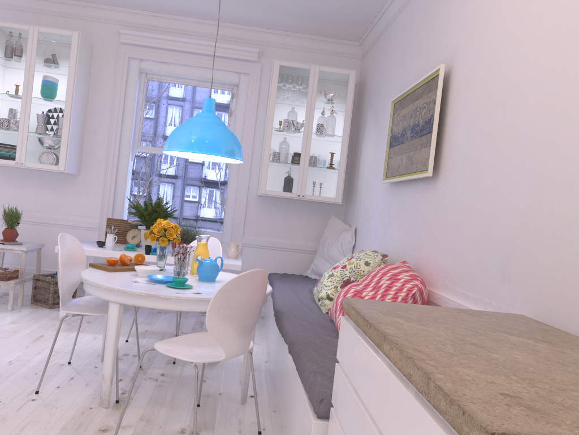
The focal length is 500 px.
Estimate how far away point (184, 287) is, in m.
2.776
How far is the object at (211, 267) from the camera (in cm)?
312.1
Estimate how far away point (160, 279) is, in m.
2.887
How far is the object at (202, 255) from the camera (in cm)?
327.9
